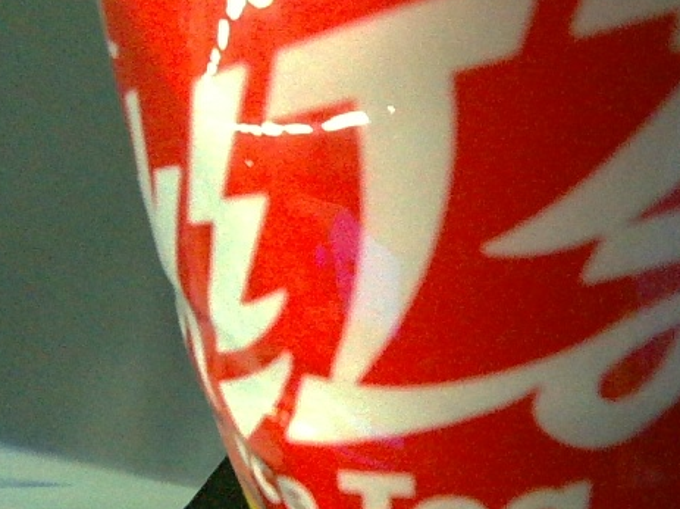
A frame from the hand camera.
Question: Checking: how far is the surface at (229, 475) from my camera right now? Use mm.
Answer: The camera is 75mm from the surface at (229, 475).

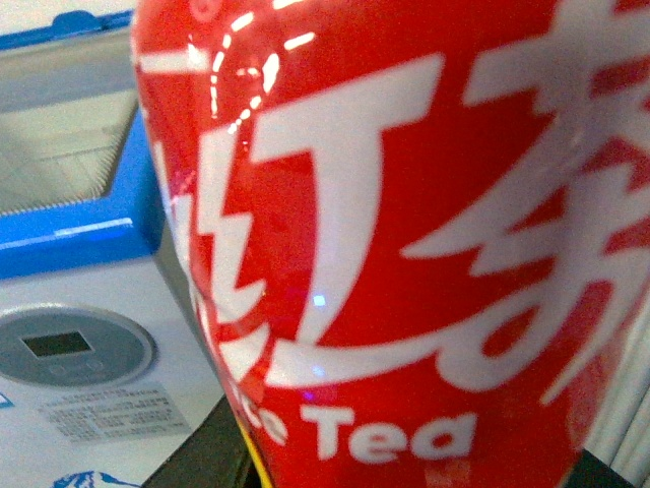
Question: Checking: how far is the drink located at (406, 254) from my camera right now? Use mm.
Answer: The camera is 49mm from the drink located at (406, 254).

